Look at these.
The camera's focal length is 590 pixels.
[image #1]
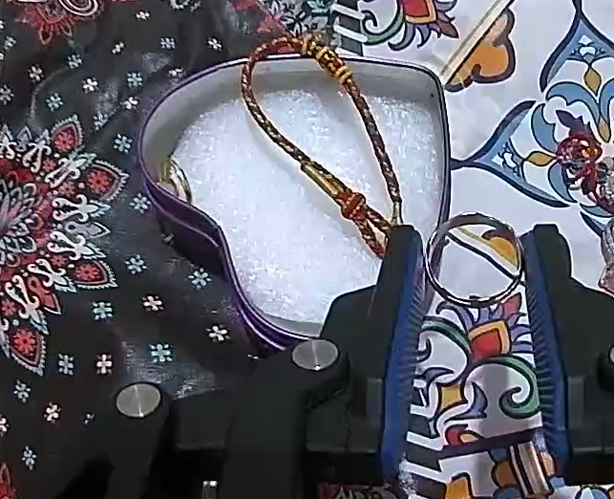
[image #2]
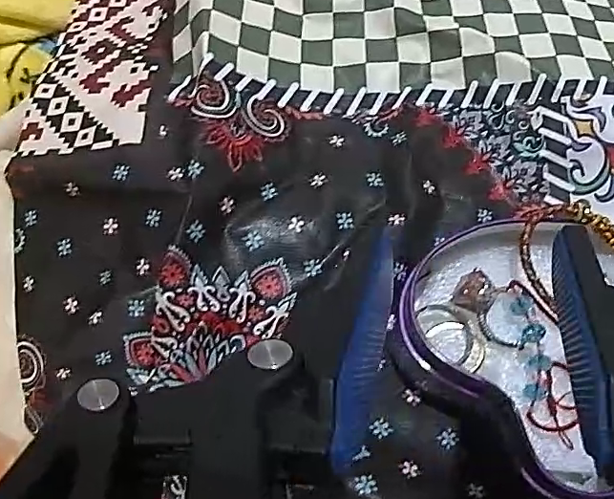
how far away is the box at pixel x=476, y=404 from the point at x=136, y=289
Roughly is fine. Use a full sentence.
A string stretched from the point at x=136, y=289 to the box at pixel x=476, y=404 would measure 12 cm.

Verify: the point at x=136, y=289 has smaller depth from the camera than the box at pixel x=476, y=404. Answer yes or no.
No

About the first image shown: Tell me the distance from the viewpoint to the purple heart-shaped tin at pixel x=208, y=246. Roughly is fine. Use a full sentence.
The z-distance from the camera to the purple heart-shaped tin at pixel x=208, y=246 is 18 cm.

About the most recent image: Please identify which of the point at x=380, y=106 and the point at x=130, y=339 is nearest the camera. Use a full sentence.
Between the point at x=380, y=106 and the point at x=130, y=339, the one that comes first in depth is the point at x=130, y=339.

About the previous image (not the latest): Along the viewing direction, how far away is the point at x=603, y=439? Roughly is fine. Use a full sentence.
Seen from the camera, the point at x=603, y=439 lies at a depth of 7 cm.

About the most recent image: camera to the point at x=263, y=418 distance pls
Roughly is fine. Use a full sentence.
From where the picture was taken, the point at x=263, y=418 is about 8 cm away.

